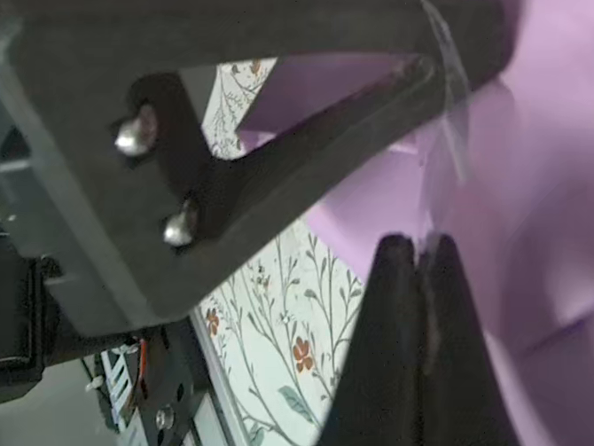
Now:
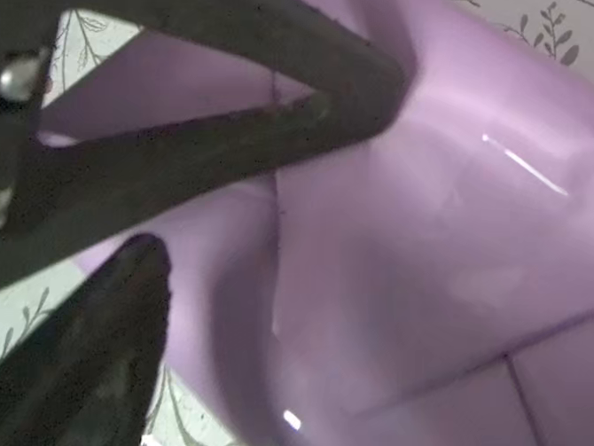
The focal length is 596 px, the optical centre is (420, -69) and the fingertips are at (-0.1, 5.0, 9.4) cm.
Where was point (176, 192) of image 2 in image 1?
[332, 174]
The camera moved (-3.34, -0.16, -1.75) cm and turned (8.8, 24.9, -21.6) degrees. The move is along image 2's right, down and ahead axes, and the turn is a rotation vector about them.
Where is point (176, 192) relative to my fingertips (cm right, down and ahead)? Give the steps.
Same point in image 1: (332, 174)
Lens distortion: small
Corrected for the turn = (332, 174) rotated by (-8.8, -24.9, 21.6) degrees = (-131, 236)
Disparity in x = -131 − 176 = -307 px
Pixels from centre = -131 − 420 = -551 px
Depth = (focal length × move right − pixels from centre × move ahead) ÷ disparity = (596 × (-3.34) − (-551) × (-1.75)) ÷ (-307) = (-1990.64 − 964.25) ÷ (-307) = -2954.89 ÷ (-307) = 9.6 cm
Right of the camera ≈ -3.9 cm
Down from the camera ≈ 4.0 cm
From the fingertips = (right, down, depth) − fingertips = (-3.9, 4.0, 9.6) − (-0.1, 5.0, 9.4) = (-3.8, -1.0, 0.2) cm
If I closed now, would that point be between the fingertips? maybe
